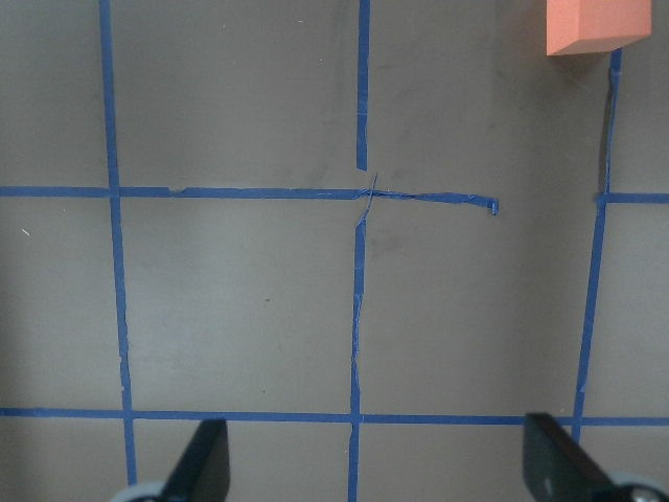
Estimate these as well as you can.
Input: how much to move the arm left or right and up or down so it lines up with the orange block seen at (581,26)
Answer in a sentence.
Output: Jog 18.8 centimeters right and 22.0 centimeters up.
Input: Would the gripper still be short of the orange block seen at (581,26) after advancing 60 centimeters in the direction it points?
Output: No.
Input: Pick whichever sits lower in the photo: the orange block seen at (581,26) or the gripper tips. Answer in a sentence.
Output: The gripper tips are lower in the photo.
